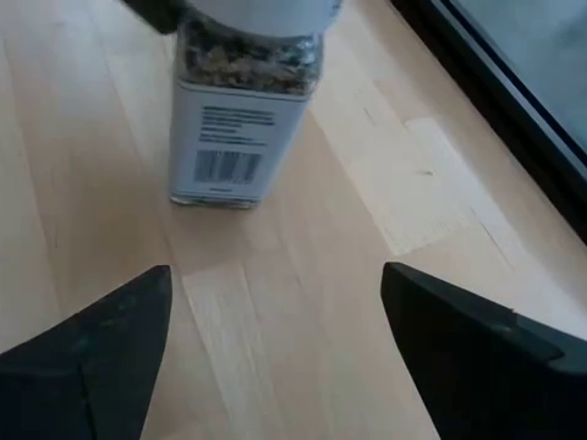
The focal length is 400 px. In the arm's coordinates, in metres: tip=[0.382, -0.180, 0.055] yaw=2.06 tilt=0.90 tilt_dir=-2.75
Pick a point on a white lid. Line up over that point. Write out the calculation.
White lid: at (269, 25)
Spot straight below the gripper: (245, 340)
Gap right in the picture ≈ -0.008 m, ignoring height (the point only appears right of the landing spot because of the viewpoint)
Gap up in the picture ≈ 0.051 m
Picture right, in the arm's axes = (cos(yaw), sin(yaw)) = (cos(2.06), sin(2.06)) = (-0.470, 0.883)
Picture up, in the arm's axes = (-sin(yaw), cos(yaw)) = (-0.883, -0.470)
Move = gap right * picture right + gap up * picture up = -0.008 * (-0.470, 0.883) + 0.051 * (-0.883, -0.470) = (-0.041, -0.031) m
New position = tip + move = (0.382, -0.180) + (-0.041, -0.031) = (0.341, -0.211) m
Length of the move = sqrt((-0.041)^2 + (-0.031)^2) = 0.051 m
Already lined up (within 0.02 m)? 0.051 >= 0.02, so no
